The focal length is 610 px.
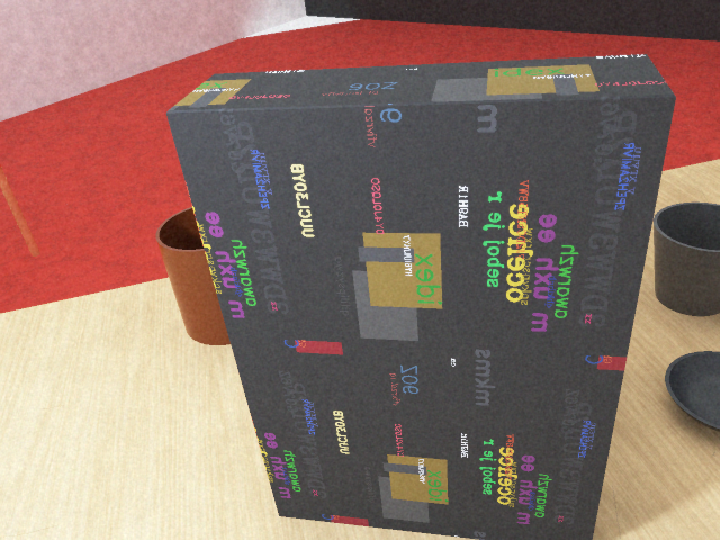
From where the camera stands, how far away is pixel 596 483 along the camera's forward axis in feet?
1.127

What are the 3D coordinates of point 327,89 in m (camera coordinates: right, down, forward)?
(-0.014, -0.079, 0.268)

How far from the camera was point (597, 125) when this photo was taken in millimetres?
233

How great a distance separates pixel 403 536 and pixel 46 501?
0.265 meters

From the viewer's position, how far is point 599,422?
1.042ft

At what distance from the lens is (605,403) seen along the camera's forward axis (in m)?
0.310

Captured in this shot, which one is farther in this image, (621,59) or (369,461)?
(369,461)

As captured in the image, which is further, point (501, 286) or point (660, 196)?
point (660, 196)

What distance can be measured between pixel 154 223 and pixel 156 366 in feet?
5.841

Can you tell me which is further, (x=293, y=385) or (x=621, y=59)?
(x=293, y=385)

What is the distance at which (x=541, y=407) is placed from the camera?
1.048 feet

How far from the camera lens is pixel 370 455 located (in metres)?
0.367

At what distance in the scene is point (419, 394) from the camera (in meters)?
0.331

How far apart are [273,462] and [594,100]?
0.284 m

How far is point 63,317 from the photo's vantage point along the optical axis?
2.130 feet

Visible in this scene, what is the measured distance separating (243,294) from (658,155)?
20.0cm

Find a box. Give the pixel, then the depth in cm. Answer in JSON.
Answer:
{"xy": [431, 279], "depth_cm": 28.7}

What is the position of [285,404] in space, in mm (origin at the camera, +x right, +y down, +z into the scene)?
(-43, 78, 356)
